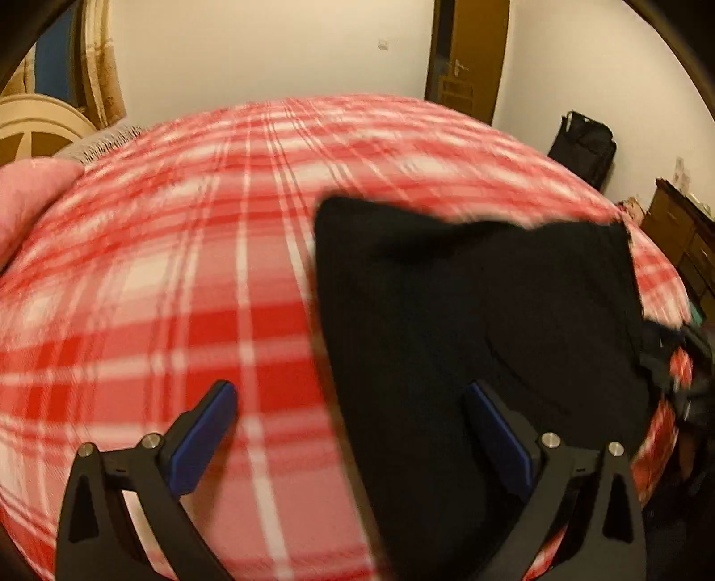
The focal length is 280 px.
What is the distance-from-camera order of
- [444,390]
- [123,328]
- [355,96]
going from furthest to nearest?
1. [355,96]
2. [123,328]
3. [444,390]

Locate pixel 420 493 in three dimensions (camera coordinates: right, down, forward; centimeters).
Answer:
(2.6, 6.9, 8.1)

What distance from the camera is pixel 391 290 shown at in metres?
0.138

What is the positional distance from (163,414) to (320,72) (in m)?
2.268

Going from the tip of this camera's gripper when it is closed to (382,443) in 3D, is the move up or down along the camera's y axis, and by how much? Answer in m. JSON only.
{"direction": "down", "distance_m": 0.019}

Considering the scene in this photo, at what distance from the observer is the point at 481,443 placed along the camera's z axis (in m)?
0.090

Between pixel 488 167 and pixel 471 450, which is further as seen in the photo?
pixel 488 167

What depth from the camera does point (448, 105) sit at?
5.615 feet

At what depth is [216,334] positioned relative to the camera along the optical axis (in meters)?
0.141

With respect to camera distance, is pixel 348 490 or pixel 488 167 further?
pixel 488 167

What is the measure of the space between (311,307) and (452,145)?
47.1 cm

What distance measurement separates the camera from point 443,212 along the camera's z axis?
247mm

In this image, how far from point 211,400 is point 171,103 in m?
2.221

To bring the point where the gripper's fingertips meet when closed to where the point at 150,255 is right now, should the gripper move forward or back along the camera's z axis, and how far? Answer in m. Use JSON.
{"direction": "forward", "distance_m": 0.055}

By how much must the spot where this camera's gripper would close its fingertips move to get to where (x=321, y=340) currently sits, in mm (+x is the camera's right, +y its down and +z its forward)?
(-14, -16, 13)

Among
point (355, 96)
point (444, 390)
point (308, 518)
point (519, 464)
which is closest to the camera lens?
point (519, 464)

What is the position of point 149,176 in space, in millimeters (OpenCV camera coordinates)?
(-326, -210, 321)

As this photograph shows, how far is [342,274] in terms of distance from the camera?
143 mm

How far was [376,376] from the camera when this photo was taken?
0.112 m

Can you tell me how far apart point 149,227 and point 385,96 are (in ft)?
4.334

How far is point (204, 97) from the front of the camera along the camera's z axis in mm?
1318

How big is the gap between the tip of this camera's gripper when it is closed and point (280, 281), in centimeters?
7.8

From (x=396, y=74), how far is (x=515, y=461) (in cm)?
251.9

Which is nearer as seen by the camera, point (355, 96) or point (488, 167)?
point (488, 167)

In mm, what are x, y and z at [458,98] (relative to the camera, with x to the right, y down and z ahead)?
(913, -1725, 1663)

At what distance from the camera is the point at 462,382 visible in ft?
0.380

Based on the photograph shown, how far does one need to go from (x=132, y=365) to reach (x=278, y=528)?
11.8cm
